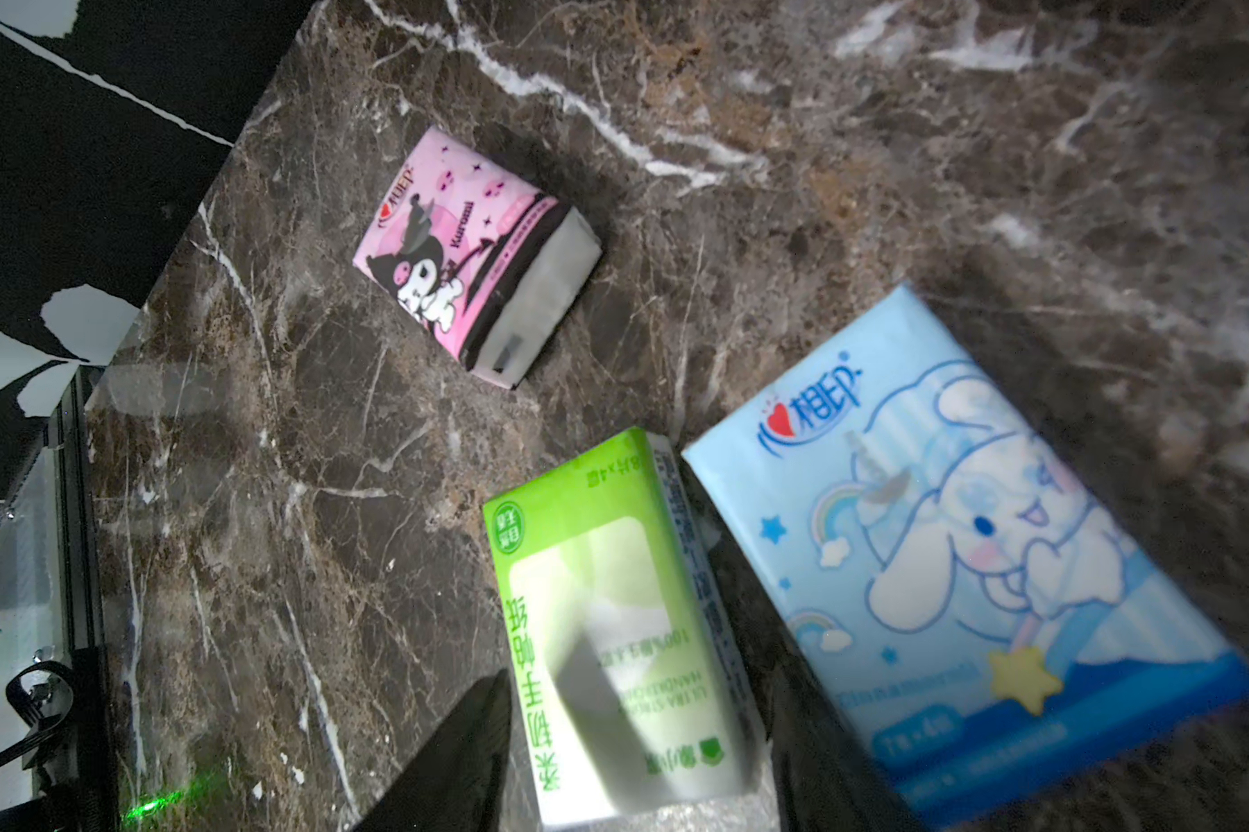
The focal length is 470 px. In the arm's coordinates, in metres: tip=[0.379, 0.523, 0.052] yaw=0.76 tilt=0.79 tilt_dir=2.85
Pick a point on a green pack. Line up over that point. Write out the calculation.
Green pack: at (610, 611)
Spot straight below the gripper: (642, 690)
Gap right in the picture ≈ -0.007 m
Gap up in the picture ≈ 0.014 m
Picture right, in the arm's axes = (cos(yaw), sin(yaw)) = (cos(0.76), sin(0.76)) = (0.725, 0.689)
Picture up, in the arm's axes = (-sin(yaw), cos(yaw)) = (-0.689, 0.725)
Move = gap right × picture right + gap up × picture up = -0.007 × (0.725, 0.689) + 0.014 × (-0.689, 0.725) = (-0.015, 0.005) m
New position = tip + move = (0.379, 0.523) + (-0.015, 0.005) = (0.364, 0.528) m
Distance to move = √((-0.015)² + 0.005²) = 0.016 m
Lined up before the move (within 0.02 m)? 0.016 < 0.02, so yes
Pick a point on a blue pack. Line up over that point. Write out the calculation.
Blue pack: at (947, 562)
Spot straight below the gripper: (642, 690)
Gap right in the picture ≈ 0.056 m
Gap up in the picture ≈ 0.025 m
Picture right, in the arm's axes = (cos(yaw), sin(yaw)) = (cos(0.76), sin(0.76)) = (0.725, 0.689)
Picture up, in the arm's axes = (-sin(yaw), cos(yaw)) = (-0.689, 0.725)
Move = gap right × picture right + gap up × picture up = 0.056 × (0.725, 0.689) + 0.025 × (-0.689, 0.725) = (0.023, 0.057) m
New position = tip + move = (0.379, 0.523) + (0.023, 0.057) = (0.402, 0.580) m
Distance to move = √(0.023² + 0.057²) = 0.061 m
Lined up before the move (within 0.02 m)? 0.061 ≥ 0.02, so no
